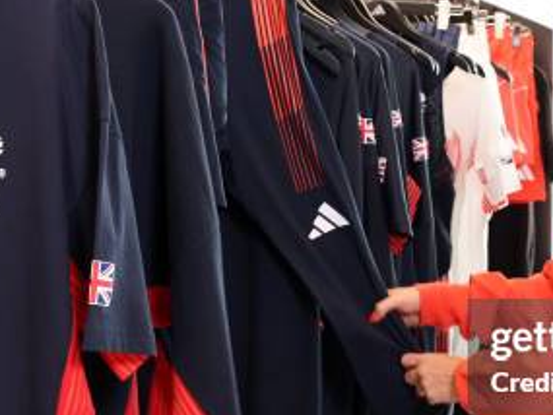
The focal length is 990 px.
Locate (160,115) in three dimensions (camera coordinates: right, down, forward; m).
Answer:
(-0.14, -0.11, 1.20)

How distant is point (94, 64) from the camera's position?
105 centimetres

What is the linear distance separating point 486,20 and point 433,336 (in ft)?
4.33

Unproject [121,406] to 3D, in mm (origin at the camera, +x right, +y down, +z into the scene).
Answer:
(-173, 224, 1124)

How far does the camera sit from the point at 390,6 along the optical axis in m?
2.37

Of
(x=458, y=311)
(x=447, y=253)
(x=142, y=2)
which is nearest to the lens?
(x=142, y=2)

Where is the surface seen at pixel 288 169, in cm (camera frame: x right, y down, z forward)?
(2, -6, 144)

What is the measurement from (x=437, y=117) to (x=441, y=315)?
0.66 metres

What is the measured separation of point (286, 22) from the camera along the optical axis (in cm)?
142

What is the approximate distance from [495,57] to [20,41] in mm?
2186

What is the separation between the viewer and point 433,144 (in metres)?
2.25

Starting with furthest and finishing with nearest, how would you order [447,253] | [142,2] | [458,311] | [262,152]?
[447,253] > [458,311] > [262,152] > [142,2]

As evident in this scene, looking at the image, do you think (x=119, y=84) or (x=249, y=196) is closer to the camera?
(x=119, y=84)

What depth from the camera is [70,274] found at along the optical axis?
105cm

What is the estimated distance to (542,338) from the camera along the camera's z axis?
163cm

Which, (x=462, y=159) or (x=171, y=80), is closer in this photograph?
(x=171, y=80)

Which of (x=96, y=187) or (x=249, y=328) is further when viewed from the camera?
(x=249, y=328)

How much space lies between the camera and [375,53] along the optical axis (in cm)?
180

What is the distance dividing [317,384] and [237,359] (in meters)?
0.13

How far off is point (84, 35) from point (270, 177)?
0.46 meters

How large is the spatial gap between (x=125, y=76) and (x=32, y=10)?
186mm

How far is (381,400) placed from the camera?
1.58 m

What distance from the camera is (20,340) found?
103 cm
